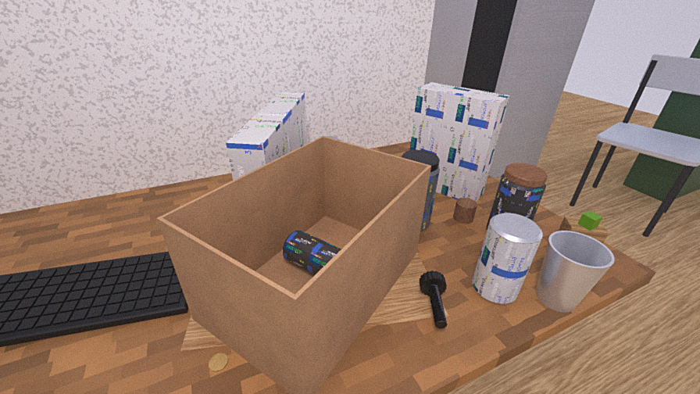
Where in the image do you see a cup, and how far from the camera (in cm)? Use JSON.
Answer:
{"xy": [568, 274], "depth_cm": 43.1}

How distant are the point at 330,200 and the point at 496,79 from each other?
7.382 feet

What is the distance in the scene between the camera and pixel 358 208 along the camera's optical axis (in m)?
0.597

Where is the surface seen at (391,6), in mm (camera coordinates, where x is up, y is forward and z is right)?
(488, 840, 107)

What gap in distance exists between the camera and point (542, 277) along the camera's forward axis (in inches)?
18.66

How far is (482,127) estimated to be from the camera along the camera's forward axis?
0.626 meters

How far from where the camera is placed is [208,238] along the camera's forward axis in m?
0.423

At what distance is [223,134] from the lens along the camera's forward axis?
81.6cm

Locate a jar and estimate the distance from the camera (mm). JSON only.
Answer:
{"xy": [519, 191], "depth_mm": 537}

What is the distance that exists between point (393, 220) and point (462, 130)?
0.335m

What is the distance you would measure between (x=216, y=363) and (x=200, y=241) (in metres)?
0.170

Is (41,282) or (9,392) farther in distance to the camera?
(41,282)

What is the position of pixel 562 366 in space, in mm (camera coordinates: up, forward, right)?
(-599, 1161, 754)

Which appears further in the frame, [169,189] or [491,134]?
[169,189]

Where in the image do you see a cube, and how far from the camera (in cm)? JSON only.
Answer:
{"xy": [590, 220], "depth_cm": 53.8}

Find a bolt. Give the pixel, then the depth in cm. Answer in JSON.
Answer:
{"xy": [434, 288], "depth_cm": 46.9}

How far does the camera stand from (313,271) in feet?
1.620

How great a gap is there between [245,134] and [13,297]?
0.389 meters

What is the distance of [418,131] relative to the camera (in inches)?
28.09

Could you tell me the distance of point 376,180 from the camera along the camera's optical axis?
0.546 meters

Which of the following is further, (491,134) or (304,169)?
(491,134)
